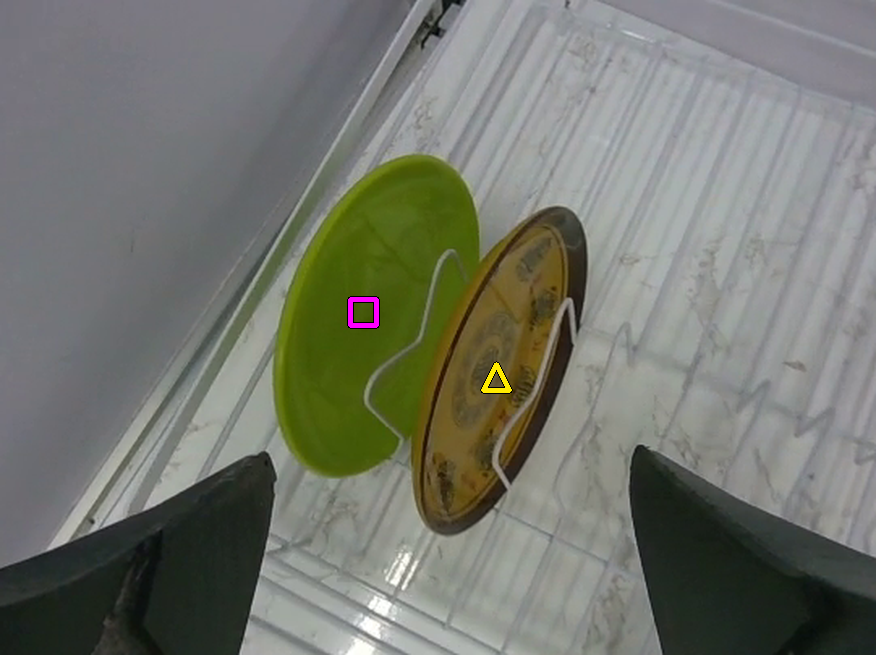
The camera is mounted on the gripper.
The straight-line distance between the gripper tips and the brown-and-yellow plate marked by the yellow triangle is 15.3 cm.
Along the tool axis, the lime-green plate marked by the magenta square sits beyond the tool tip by 11.6 cm.
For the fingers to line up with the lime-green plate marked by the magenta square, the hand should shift 3.7 cm to the left.
